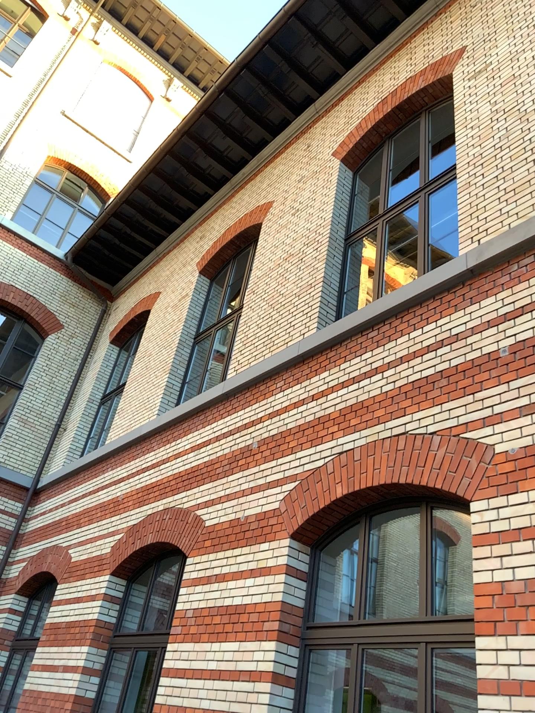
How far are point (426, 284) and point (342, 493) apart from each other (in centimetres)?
185

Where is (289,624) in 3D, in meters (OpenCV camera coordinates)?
(0.18, 2.10, 4.52)

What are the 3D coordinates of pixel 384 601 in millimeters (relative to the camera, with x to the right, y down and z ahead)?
(858, 1836, 4305)

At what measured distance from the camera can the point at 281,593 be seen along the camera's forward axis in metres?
4.64

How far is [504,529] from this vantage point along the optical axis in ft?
11.2

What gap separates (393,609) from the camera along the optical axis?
422 centimetres

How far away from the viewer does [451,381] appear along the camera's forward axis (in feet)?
14.3

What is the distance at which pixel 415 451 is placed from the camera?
14.1 ft

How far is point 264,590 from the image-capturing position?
483 cm

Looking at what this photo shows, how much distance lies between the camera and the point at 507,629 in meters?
3.13

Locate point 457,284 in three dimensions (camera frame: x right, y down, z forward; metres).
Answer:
(1.55, -0.53, 4.83)

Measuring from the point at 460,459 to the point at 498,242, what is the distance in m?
1.70

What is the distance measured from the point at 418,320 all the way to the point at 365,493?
58.6 inches

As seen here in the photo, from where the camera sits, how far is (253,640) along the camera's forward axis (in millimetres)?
4809

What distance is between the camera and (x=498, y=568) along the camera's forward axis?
3346 millimetres
